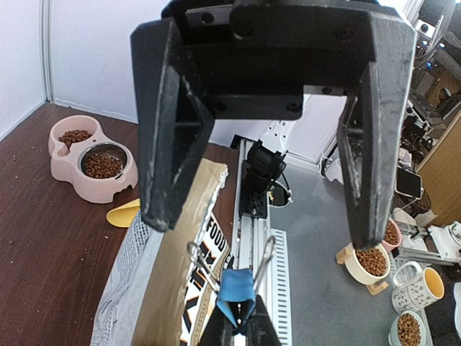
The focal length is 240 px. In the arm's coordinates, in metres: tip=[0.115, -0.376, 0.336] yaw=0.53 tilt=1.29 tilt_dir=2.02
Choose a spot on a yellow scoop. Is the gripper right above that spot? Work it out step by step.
Yellow scoop: at (120, 216)
Where the gripper would land: (239, 306)
Offset right in the picture ≈ -0.152 m
Offset up in the picture ≈ 0.229 m
Picture right, in the arm's axes = (cos(yaw), sin(yaw)) = (cos(0.53), sin(0.53)) = (0.863, 0.506)
Picture up, in the arm's axes = (-sin(yaw), cos(yaw)) = (-0.506, 0.863)
Move = offset right × picture right + offset up × picture up = -0.152 × (0.863, 0.506) + 0.229 × (-0.506, 0.863) = (-0.247, 0.121) m
New position = tip + move = (0.115, -0.376) + (-0.247, 0.121) = (-0.132, -0.255) m
Length of the move = √((-0.247)² + 0.121²) = 0.275 m
Lined up (within 0.02 m)? 0.275 ≥ 0.02, so no
